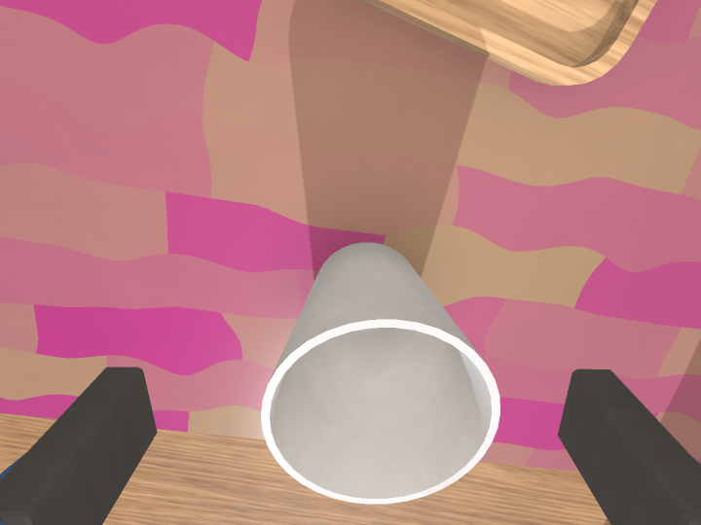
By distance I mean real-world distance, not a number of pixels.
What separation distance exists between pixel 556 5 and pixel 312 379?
20.0 centimetres

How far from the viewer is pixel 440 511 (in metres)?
0.315

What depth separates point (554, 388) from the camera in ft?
0.882

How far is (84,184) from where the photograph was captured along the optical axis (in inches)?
8.35

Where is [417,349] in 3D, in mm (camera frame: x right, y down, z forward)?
(34, 45, 213)

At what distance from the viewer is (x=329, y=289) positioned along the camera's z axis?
169 millimetres

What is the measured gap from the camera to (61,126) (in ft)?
0.659

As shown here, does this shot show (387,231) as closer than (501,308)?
Yes

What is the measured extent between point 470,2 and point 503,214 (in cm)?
10.1

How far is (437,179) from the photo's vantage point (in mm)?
214

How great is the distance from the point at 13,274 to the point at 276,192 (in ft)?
0.514

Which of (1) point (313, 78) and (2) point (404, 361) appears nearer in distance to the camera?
(1) point (313, 78)

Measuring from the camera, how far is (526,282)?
0.238 m

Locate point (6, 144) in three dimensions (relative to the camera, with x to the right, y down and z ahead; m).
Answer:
(-0.169, -0.058, 0.204)

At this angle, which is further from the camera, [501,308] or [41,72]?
[501,308]

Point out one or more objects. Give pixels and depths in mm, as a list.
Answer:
- cup (378,386): 208 mm

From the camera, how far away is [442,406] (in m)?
0.178

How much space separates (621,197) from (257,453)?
0.276 m
